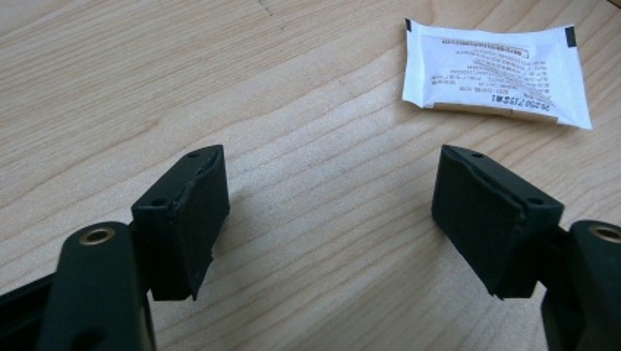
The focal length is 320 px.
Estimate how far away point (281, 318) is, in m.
0.090
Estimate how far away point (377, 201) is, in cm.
10.6
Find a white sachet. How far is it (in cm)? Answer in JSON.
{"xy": [510, 73], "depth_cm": 12.2}
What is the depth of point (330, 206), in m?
0.105
